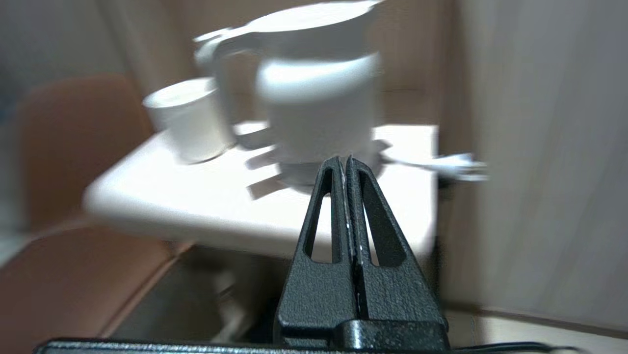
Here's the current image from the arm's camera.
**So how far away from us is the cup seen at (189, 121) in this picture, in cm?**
44.6cm, roughly.

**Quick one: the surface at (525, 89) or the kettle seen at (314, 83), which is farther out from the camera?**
The surface at (525, 89), by depth.

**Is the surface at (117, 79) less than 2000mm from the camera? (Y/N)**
Y

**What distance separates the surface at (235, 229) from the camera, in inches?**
Approximately 15.3in.

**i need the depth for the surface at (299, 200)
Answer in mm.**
381mm.

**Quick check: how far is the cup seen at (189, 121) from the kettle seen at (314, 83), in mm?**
It's about 229mm.

